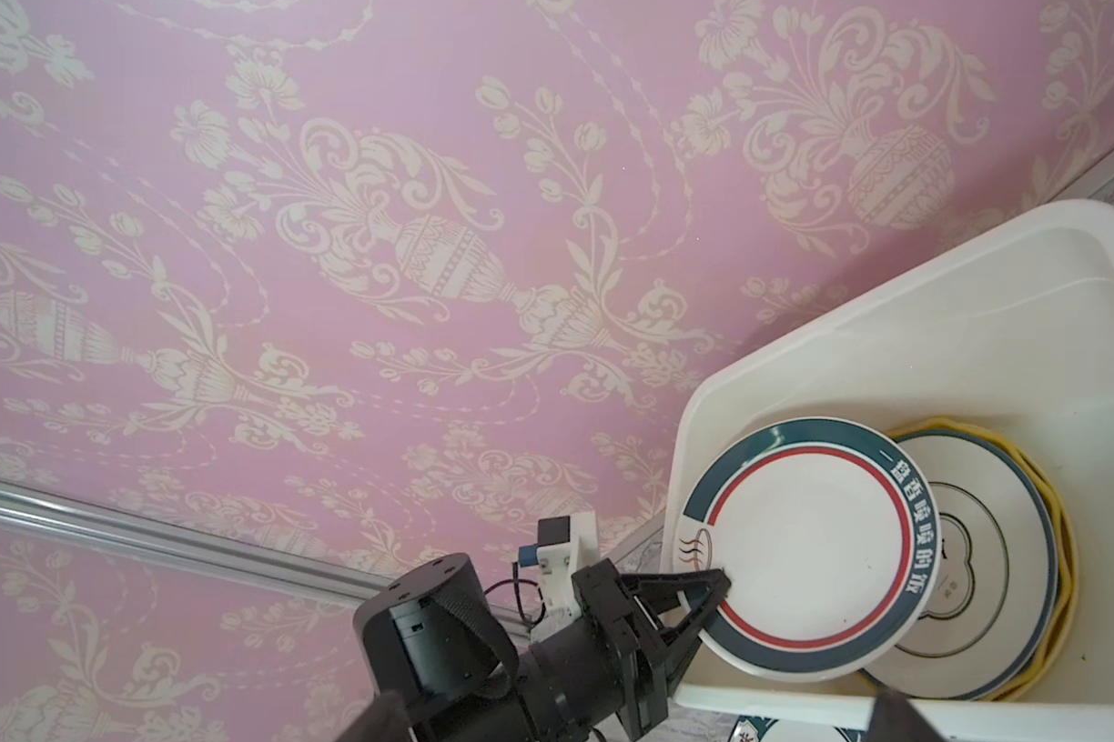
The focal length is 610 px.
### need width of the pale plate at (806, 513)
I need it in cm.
approximately 13.9 cm

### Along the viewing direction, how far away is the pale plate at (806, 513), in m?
approximately 0.426 m

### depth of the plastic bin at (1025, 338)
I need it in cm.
approximately 37.8 cm

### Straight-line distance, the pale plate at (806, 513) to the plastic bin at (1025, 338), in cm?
approximately 17.0 cm

